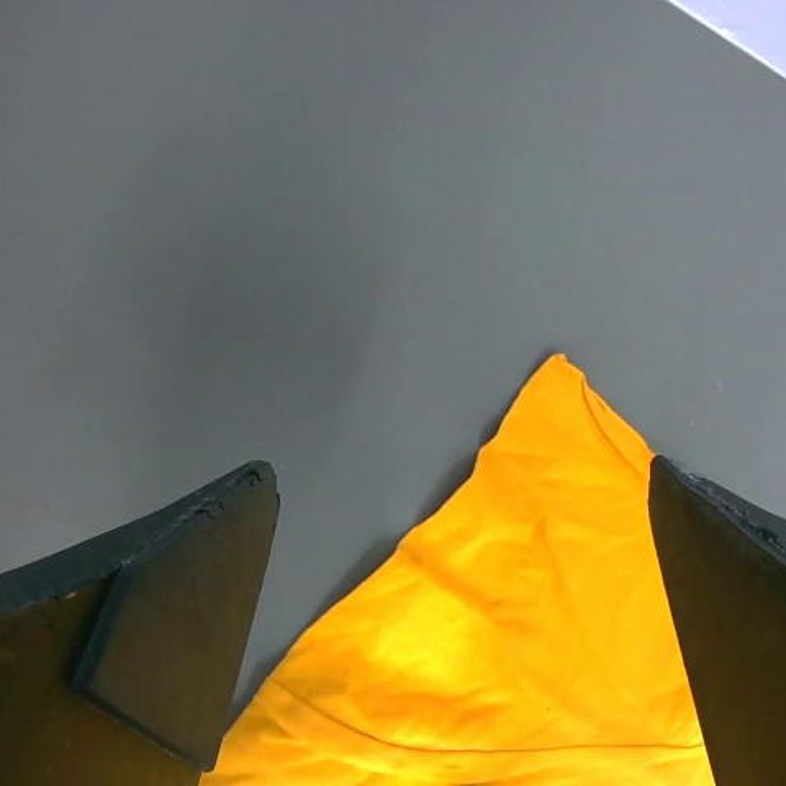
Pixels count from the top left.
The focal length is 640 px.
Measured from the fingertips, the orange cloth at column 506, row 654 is 140 mm away.
